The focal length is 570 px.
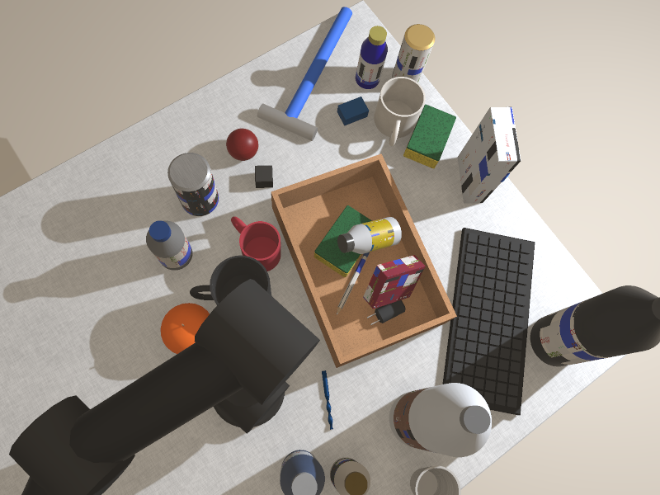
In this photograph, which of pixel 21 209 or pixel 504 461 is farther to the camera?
pixel 504 461

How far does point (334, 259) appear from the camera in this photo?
95.3 cm

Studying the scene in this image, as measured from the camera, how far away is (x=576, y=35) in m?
2.30

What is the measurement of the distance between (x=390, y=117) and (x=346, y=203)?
170 mm

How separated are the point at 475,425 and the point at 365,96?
67.5cm

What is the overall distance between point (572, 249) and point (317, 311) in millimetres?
1432

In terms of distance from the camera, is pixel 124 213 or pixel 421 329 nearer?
pixel 421 329

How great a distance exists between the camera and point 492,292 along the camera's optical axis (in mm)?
978

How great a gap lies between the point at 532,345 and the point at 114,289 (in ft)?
2.33

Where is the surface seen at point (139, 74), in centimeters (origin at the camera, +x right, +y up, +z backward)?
(-70.5, 63.8, -211.0)

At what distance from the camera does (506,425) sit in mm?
933

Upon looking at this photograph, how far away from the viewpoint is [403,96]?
1070mm

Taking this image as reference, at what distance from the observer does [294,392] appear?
924 millimetres

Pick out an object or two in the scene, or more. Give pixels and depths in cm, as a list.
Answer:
- hammer (307, 84): 105.8 cm
- block (352, 110): 105.1 cm

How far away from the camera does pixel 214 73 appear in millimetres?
2134

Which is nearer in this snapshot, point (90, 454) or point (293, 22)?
point (90, 454)

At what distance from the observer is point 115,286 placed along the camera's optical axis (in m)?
0.95

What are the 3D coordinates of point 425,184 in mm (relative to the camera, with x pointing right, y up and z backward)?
(174, 115, -1046)
